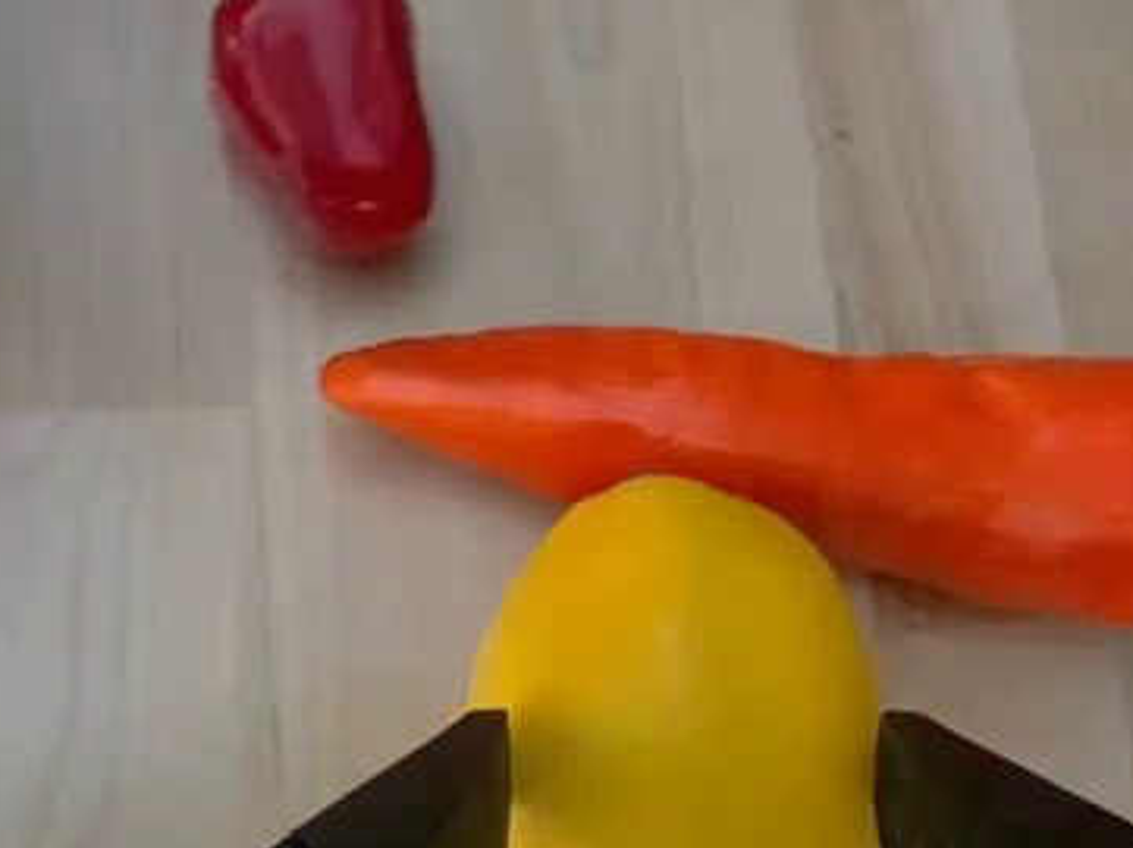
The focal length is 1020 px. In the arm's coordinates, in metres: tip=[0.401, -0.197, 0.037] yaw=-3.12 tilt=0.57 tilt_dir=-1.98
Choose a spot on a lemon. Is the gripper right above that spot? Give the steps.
Lemon: at (673, 755)
Where the gripper would land: (705, 752)
Error right in the picture ~ -0.004 m
Error up in the picture ~ -0.001 m
Picture right, in the arm's axes = (cos(yaw), sin(yaw)) = (cos(-3.12), sin(-3.12)) = (-1.000, -0.022)
Picture up, in the arm's axes = (-sin(yaw), cos(yaw)) = (0.022, -1.000)
Move = error right * picture right + error up * picture up = -0.004 * (-1.000, -0.022) + (-0.001) * (0.022, -1.000) = (0.004, 0.001) m
Target = tip + move = (0.401, -0.197) + (0.004, 0.001) = (0.405, -0.196) m
Length of the move = sqrt(0.004**2 + 0.001**2) = 0.004 m
Lined up (within 0.02 m)? 0.004 < 0.02, so yes
